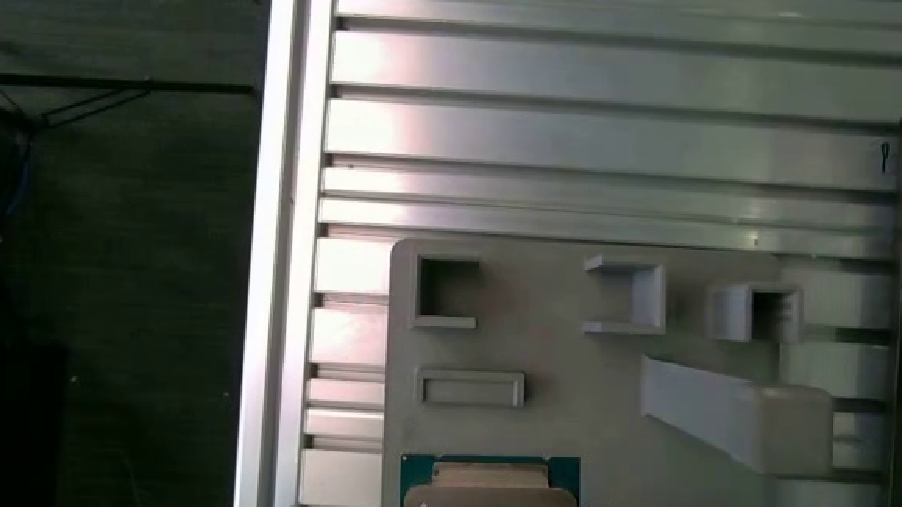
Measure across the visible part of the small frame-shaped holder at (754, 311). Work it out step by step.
True size ≈ 4.5 cm
Edges: (709, 312), (801, 312)
Size in the image = 801 - 709 = 92 px
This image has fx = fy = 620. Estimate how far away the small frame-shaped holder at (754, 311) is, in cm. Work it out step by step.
Distance from the camera = focal length · true size / size in the image = 620 · 4.5 / 92 = 30.3 cm
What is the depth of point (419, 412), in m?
0.339
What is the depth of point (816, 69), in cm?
35.2
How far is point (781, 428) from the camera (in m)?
0.201
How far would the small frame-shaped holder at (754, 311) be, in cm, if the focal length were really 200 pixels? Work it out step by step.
Distance from the camera = focal length · true size / size in the image = 200 · 4.5 / 92 = 9.8 cm
